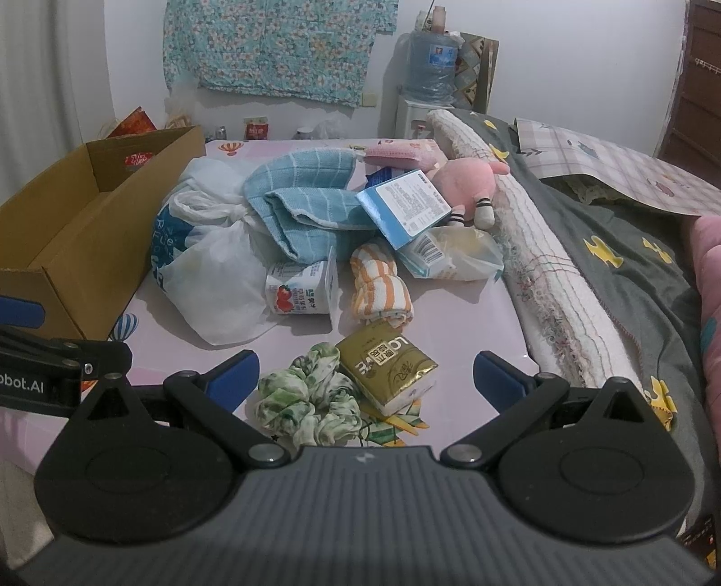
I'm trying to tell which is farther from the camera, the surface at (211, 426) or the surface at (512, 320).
The surface at (512, 320).
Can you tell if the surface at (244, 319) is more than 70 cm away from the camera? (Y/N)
N.
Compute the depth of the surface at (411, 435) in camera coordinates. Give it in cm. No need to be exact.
25 cm.
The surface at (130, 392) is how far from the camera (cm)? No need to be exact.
7 cm.
